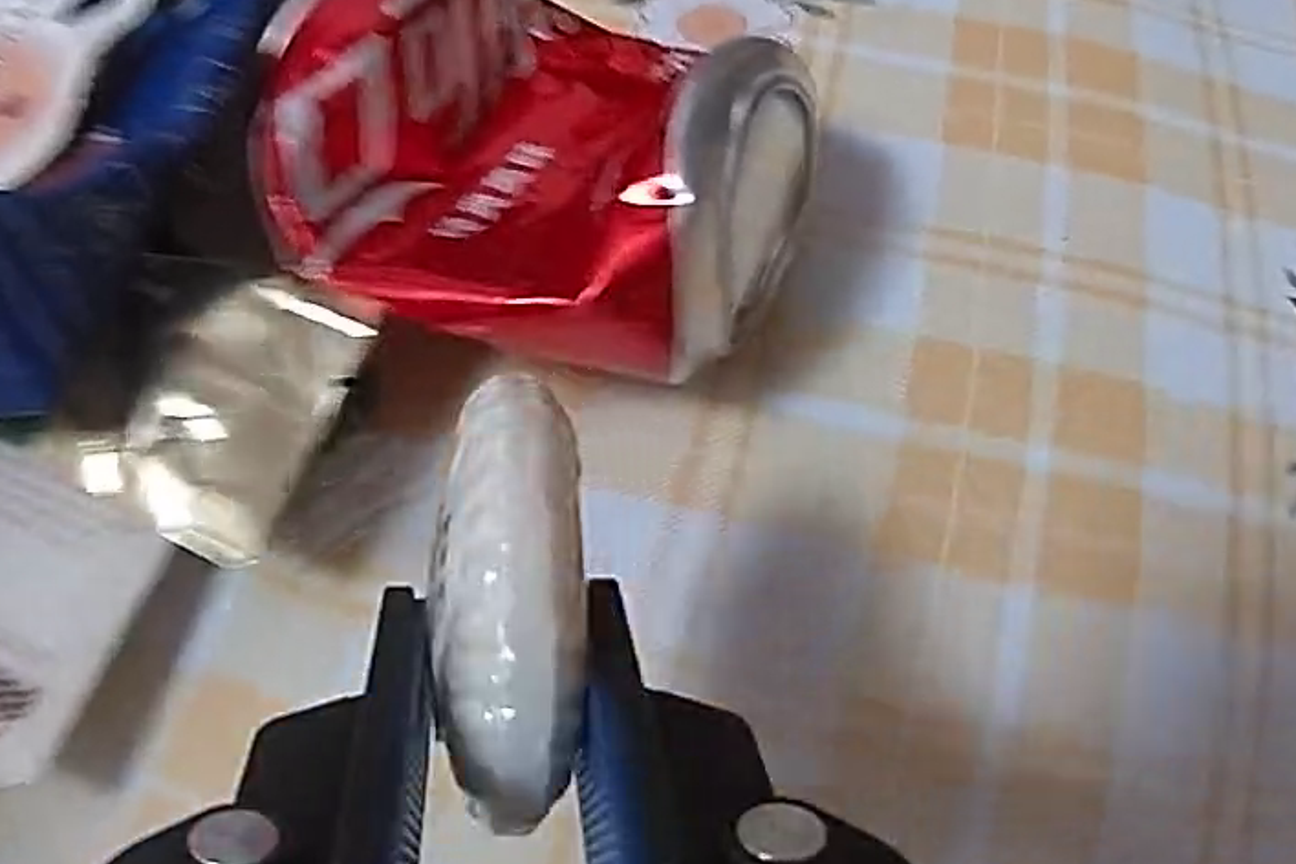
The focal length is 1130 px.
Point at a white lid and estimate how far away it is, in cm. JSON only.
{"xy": [506, 586], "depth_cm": 10.4}
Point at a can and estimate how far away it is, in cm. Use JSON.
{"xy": [496, 183], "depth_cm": 20.4}
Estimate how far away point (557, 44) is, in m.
0.236
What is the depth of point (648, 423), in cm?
20.8
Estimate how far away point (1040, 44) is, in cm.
25.5
